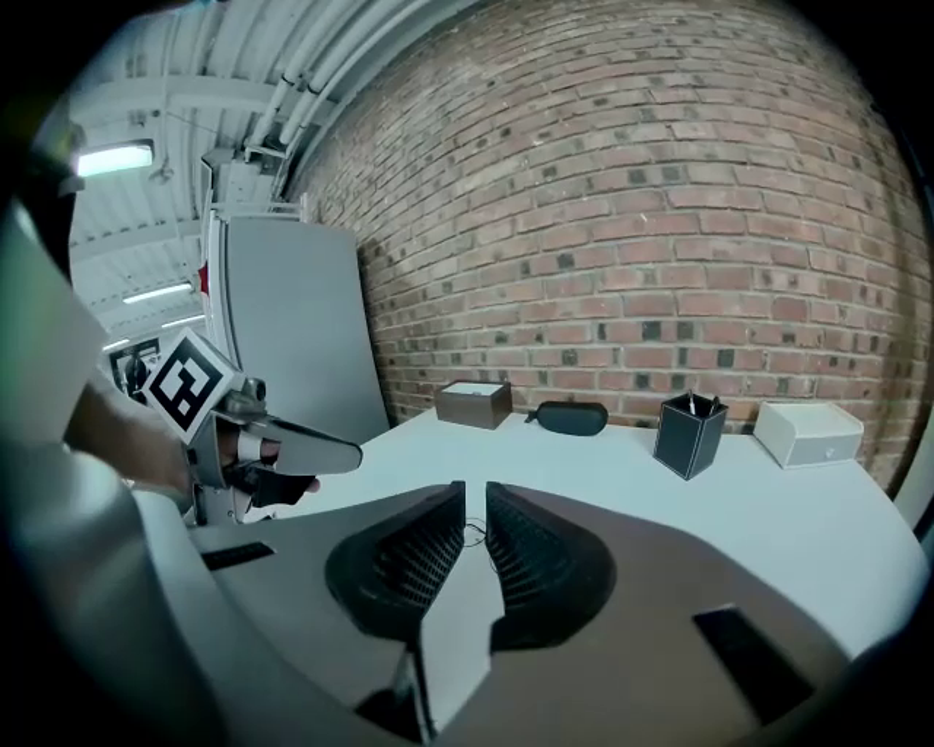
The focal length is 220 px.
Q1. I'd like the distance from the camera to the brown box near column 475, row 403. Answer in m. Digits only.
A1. 0.568

